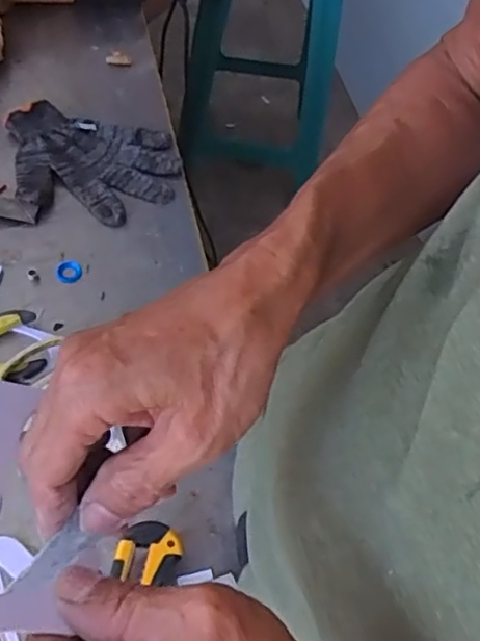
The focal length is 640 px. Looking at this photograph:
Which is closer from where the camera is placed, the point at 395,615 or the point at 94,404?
the point at 94,404

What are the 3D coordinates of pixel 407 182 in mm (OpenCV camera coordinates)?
(85, -71, 332)

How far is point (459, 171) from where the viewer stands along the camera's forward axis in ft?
1.148

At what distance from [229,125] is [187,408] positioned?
1.755 m

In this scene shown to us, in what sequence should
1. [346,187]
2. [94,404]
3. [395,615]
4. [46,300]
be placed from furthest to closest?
[46,300] → [346,187] → [395,615] → [94,404]

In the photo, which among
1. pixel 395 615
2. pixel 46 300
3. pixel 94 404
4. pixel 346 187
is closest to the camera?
pixel 94 404

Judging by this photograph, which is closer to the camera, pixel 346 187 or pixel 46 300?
pixel 346 187

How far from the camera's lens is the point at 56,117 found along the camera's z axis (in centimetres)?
68.3

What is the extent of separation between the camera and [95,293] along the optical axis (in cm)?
58.0

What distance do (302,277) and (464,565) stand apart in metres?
0.121

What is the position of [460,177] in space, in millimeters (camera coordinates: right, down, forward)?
(117, -78, 351)

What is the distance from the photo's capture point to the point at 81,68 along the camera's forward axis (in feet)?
2.439

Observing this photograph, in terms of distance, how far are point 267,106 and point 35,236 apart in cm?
147.3

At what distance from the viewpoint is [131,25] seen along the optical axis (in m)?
0.852

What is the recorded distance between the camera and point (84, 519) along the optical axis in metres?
0.264

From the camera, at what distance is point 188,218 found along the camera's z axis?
64.3 centimetres

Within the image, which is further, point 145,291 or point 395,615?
point 145,291

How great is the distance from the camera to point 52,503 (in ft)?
0.835

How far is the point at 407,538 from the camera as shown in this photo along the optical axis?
259mm

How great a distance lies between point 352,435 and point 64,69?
2.060 ft

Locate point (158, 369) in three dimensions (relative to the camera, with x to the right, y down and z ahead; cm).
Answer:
(-3.1, 1.7, 23.7)

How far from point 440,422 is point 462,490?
2.5cm

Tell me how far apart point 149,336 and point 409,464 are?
0.110m
